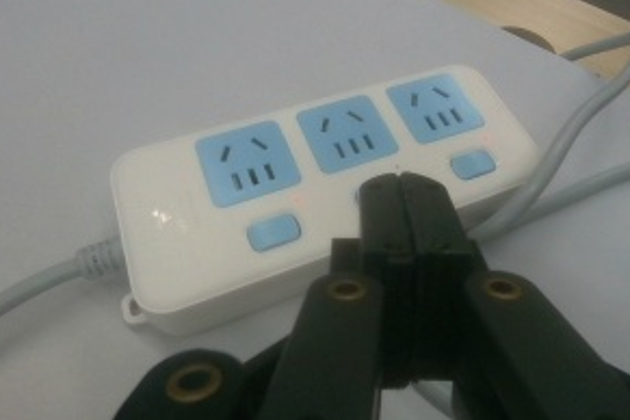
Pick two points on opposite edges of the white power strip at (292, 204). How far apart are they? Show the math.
Actual span ≈ 16.2 cm
Edges: (125, 251), (528, 139)
Span in the image = √((528 − 125)² + (251 − 139)²) = 418 px
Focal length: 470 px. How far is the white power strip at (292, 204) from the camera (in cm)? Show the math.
Depth = focal length × actual span ÷ span in the image = 470 × 16.2 ÷ 418 = 18.2 cm
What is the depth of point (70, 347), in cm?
16.9
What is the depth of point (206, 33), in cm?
26.5
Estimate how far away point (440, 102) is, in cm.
20.7
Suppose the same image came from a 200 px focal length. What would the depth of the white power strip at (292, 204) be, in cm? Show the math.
Depth = focal length × actual span ÷ span in the image = 200 × 16.2 ÷ 418 = 7.8 cm
